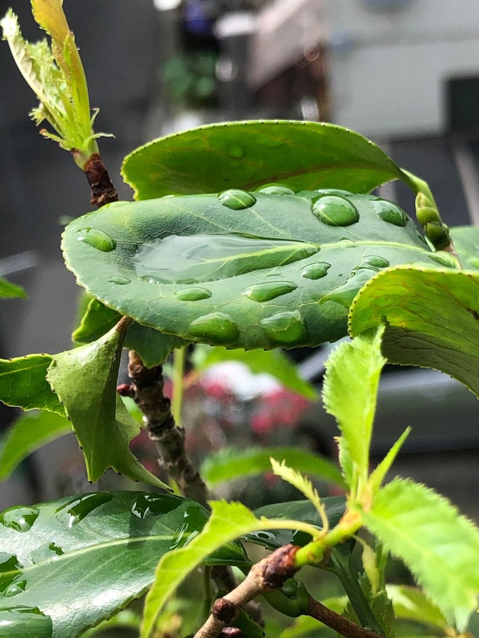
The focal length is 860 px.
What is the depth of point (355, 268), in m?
0.112
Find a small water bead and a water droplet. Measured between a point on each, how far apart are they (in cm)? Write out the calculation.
Small water bead: at (81, 507), depth ≈ 12.1 cm
Water droplet: at (213, 257), depth ≈ 11.4 cm
Gap in the image plane ≈ 4.0 cm
Depth gap = 12.1 - 11.4 = 0.7 cm
Straight-line distance = sqrt(gap in the image plane^2 + depth gap^2) = sqrt(4.0^2 + 0.7^2) = 4.1 cm
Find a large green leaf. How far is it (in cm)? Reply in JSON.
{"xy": [241, 261], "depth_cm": 11.5}
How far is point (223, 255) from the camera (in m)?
0.115
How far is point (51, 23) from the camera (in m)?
0.117
